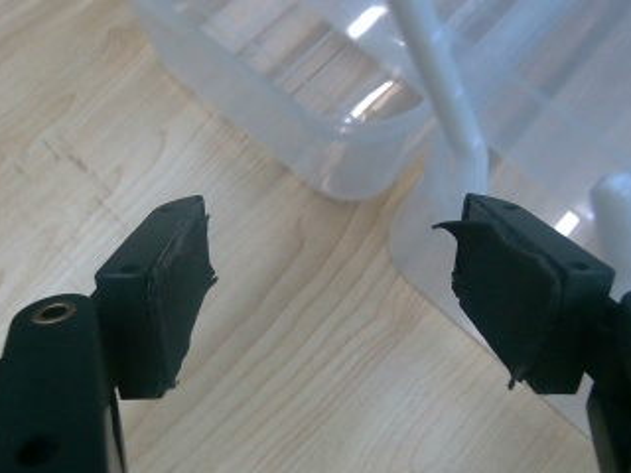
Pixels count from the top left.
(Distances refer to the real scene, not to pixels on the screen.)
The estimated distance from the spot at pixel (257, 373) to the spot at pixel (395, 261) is 94 millimeters.
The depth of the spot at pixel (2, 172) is 239 millimeters.
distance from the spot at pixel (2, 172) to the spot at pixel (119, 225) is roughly 77 millimeters
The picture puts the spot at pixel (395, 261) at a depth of 236 millimeters.
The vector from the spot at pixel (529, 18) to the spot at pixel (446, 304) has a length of 201 millimeters.
